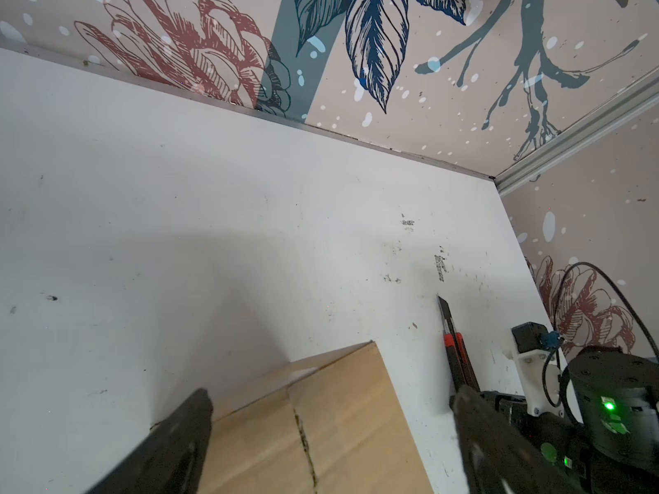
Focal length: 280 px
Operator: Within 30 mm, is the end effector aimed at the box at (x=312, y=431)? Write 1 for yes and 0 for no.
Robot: 0
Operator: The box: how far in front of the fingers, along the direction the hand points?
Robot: 26 mm.
